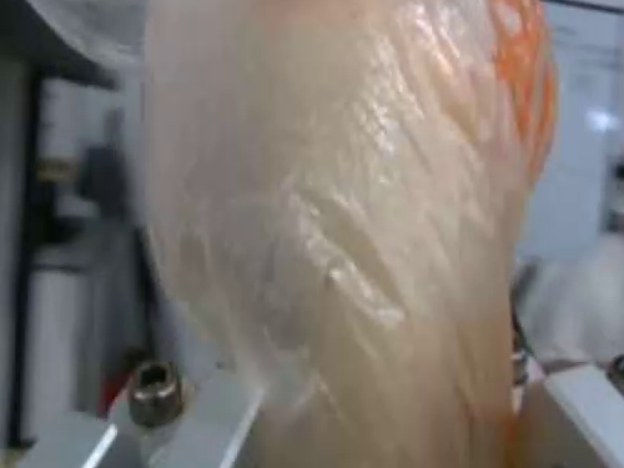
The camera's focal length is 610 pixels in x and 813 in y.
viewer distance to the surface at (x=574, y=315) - 1.81 meters
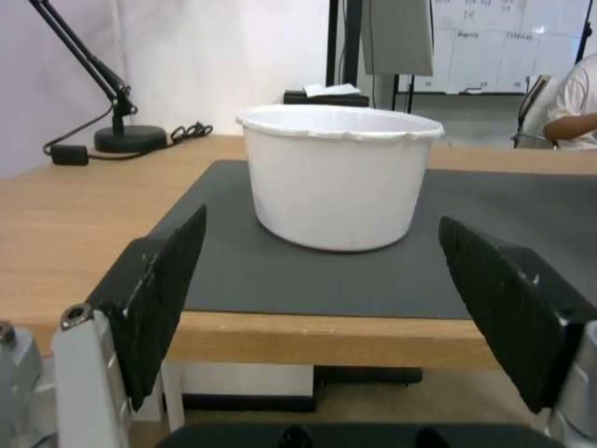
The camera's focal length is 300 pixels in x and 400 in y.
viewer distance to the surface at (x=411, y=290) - 0.28 meters
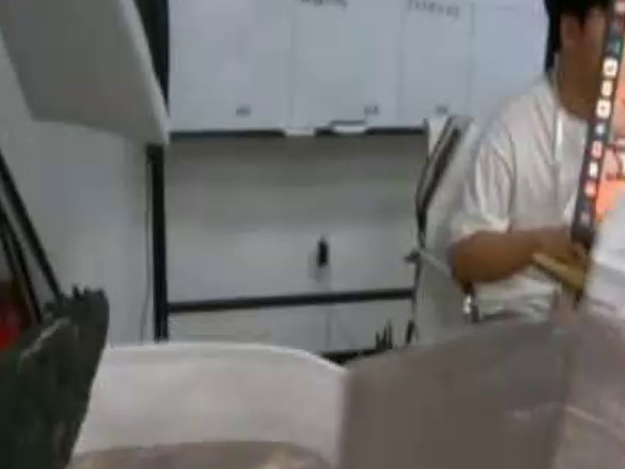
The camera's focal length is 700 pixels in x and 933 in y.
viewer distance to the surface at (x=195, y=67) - 2.62 meters
